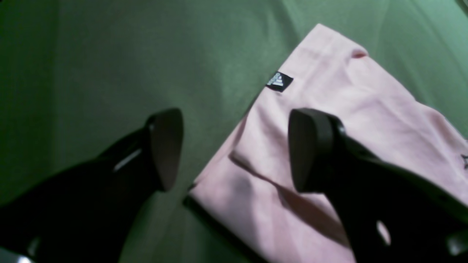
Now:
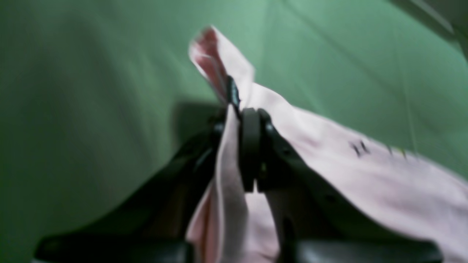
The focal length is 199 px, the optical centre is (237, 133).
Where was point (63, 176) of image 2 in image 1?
[200, 109]
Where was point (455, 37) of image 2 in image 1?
out of view
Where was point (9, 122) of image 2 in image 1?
[155, 47]
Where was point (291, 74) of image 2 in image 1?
[408, 65]
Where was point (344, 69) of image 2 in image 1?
[460, 74]
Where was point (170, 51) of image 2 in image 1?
[297, 13]
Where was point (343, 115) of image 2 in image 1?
[454, 121]
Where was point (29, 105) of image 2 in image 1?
[172, 35]
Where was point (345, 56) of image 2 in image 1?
[462, 60]
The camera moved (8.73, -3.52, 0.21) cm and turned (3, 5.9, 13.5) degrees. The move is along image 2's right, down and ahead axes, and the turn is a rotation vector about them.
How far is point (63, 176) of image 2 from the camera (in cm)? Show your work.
In image 1: (200, 109)
Lens distortion: small
With the camera's turn undone = (200, 109) rotated by (-3, -5.9, -13.5) degrees = (175, 131)
Shift in x = 175 − 63 = 112 px
Pixels from centre = 175 − 237 = -62 px
Depth = (focal length × move right − pixels from centre × move ahead) ÷ shift = (199 × 8.73 − (-62) × 0.21) ÷ 112 = (1737.27 − (-13.02)) ÷ 112 = 1750.29 ÷ 112 = 15.6 cm
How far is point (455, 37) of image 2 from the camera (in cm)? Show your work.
In image 1: out of view, so can't triangulate
Estimated depth ≈ 43.1 cm
